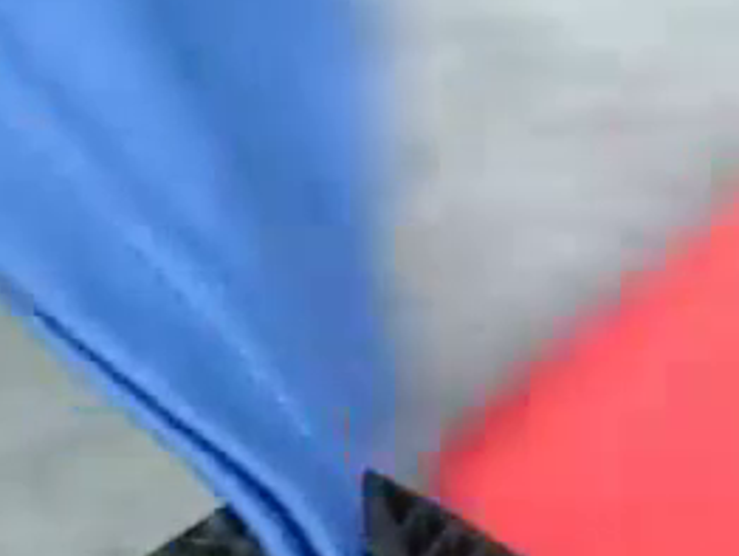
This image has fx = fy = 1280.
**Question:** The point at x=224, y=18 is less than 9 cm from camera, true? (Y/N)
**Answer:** N

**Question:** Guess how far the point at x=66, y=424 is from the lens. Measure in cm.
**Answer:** That's 21.2 cm.

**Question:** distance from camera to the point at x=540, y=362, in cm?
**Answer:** I'd say 23.6 cm.

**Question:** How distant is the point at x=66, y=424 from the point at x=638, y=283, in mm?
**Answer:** I get 107 mm.

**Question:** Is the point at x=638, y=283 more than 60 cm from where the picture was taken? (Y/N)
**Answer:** N

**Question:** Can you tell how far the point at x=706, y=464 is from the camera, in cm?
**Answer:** Close to 22.9 cm.

